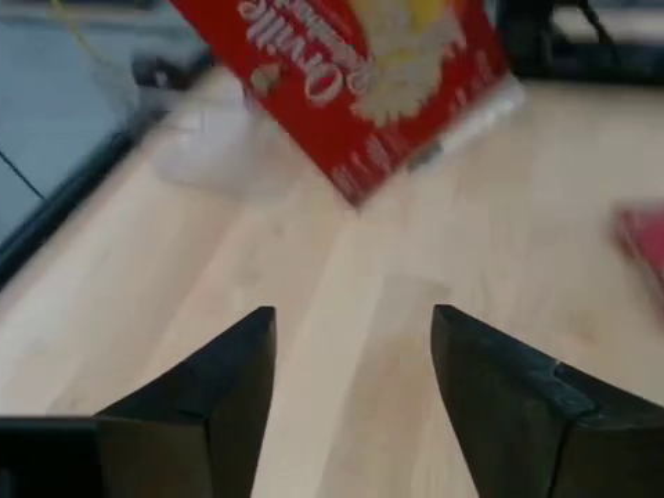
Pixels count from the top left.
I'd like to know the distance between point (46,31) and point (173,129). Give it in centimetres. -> About 326.9 cm apart.
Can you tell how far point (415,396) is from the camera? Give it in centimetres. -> Looks like 27.4 cm.
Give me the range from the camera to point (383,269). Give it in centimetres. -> The depth is 34.0 cm.
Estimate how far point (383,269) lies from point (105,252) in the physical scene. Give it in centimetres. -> About 23.5 cm, straight-line.
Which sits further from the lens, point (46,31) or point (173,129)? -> Probably point (46,31).
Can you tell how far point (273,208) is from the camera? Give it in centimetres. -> I'd estimate 39.2 cm.
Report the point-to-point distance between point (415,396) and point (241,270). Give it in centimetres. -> Roughly 16.2 cm in a straight line.
